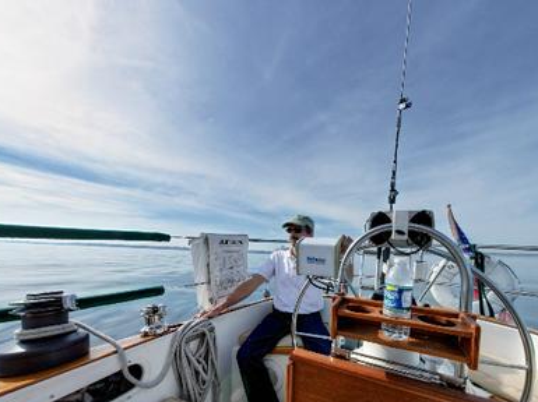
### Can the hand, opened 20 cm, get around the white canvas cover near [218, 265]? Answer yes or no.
No.

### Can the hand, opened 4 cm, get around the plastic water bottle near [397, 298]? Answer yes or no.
No.

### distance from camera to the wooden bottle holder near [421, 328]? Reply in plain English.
The wooden bottle holder near [421, 328] is at a depth of 72.8 cm.

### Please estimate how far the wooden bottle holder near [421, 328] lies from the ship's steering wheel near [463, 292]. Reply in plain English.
Taking depth into account, the wooden bottle holder near [421, 328] and the ship's steering wheel near [463, 292] are 16.8 cm apart.

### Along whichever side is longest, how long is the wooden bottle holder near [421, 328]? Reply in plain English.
The object referred to as the wooden bottle holder near [421, 328] is roughly 37.1 cm long.

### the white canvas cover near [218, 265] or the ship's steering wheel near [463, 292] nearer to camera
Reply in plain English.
Between the ship's steering wheel near [463, 292] and the white canvas cover near [218, 265], the nearer to the camera turns out to be the ship's steering wheel.

